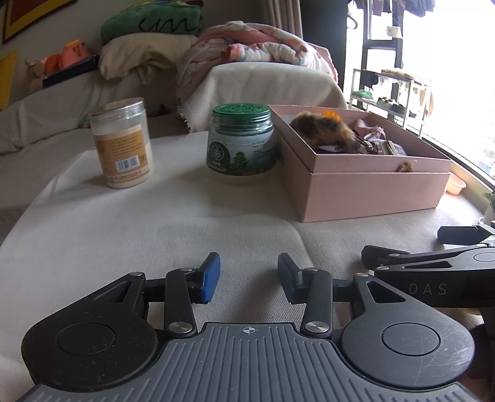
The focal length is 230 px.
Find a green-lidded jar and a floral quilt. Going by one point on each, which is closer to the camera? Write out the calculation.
Green-lidded jar: at (241, 143), depth ≈ 23.2 cm
Floral quilt: at (247, 46), depth ≈ 51.8 cm
Depths: 23.2 < 51.8
Closer: green-lidded jar
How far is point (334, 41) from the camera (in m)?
0.791
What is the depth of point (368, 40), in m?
2.161
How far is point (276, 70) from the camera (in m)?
0.382
